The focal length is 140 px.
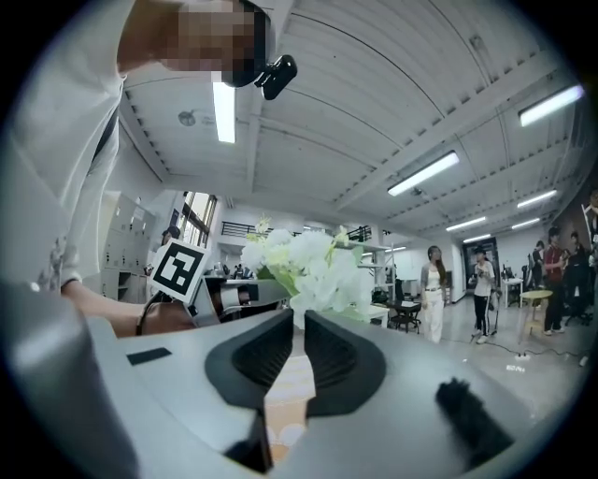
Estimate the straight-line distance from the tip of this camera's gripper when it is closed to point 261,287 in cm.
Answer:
8.4

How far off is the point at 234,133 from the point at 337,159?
60.77 inches

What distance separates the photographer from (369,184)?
227.5cm

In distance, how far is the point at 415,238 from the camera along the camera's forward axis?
4.572m

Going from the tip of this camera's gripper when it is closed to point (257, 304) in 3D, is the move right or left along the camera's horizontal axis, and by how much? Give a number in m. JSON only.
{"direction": "left", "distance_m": 0.050}

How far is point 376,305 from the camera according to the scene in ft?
7.838

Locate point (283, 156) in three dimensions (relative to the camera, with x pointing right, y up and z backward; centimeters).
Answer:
(-28.1, 133.6, -205.7)

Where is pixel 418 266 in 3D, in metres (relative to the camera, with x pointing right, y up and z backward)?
(4.735, -1.053, -4.708)

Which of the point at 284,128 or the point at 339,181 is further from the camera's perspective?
the point at 339,181

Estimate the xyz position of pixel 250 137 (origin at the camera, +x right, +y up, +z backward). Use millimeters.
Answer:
(-627, 1275, -1481)

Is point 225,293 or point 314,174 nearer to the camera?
point 225,293

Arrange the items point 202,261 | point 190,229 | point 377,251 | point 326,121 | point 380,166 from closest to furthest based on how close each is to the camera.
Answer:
point 202,261, point 326,121, point 380,166, point 377,251, point 190,229

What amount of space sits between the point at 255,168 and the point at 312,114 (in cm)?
140.3

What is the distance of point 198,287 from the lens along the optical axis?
0.459 ft

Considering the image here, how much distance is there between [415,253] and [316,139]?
5.851m

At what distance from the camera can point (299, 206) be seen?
309.7cm

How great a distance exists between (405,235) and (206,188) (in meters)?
5.875

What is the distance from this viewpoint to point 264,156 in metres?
2.059

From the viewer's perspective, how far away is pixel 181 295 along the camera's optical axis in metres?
0.129

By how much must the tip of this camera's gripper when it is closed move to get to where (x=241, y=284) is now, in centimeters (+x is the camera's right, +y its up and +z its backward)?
(-7.1, -0.5, -6.4)

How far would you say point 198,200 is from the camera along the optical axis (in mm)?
4802

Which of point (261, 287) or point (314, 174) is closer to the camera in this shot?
point (261, 287)

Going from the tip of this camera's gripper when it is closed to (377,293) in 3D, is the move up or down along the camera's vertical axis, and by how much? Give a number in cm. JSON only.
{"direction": "down", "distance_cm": 119.7}

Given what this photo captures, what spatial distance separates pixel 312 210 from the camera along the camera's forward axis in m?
3.208

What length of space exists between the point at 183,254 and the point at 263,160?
246.0 cm

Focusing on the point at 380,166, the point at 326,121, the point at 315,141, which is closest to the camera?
the point at 326,121

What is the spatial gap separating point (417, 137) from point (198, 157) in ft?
11.306
